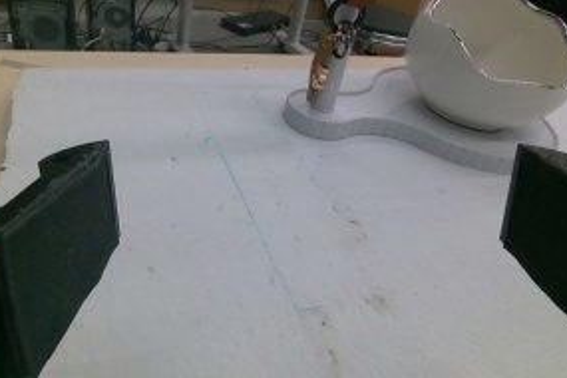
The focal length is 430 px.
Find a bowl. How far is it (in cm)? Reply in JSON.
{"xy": [496, 60], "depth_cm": 40.2}
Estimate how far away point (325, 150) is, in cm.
31.7
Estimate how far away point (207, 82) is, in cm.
37.8
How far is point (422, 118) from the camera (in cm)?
35.8
